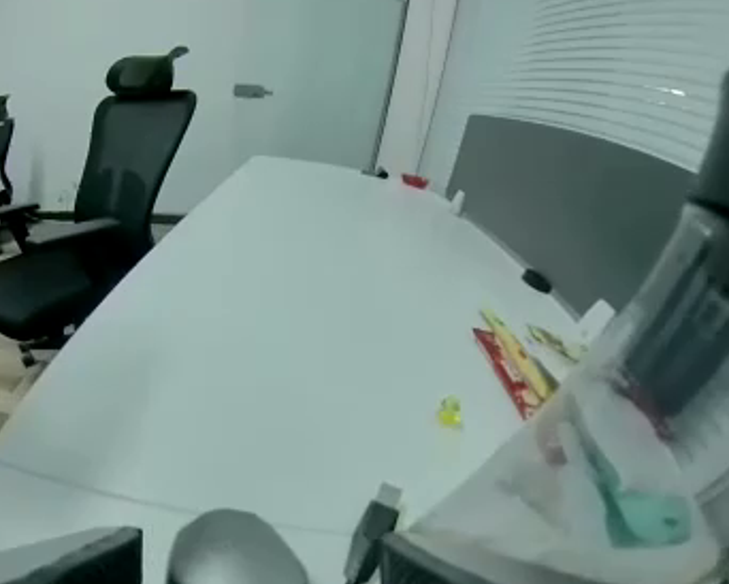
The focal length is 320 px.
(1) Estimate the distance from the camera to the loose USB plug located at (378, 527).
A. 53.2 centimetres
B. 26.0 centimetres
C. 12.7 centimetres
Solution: C
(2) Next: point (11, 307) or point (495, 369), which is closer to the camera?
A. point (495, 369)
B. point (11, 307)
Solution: A
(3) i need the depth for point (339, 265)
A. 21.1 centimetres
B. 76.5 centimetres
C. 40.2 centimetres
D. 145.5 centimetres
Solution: C
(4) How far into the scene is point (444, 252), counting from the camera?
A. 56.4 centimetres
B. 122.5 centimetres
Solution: A
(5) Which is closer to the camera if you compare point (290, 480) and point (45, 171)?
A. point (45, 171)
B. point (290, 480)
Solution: B
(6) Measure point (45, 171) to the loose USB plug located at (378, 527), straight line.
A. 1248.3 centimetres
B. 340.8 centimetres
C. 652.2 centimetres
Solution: B
